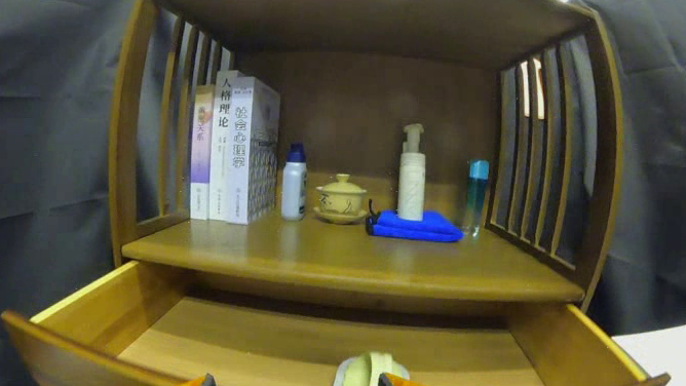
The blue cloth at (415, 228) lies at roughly 19.0 inches from the camera.
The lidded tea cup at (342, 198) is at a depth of 20.6 inches.
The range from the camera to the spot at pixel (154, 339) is 12.2 inches.
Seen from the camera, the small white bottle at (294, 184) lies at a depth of 20.7 inches.
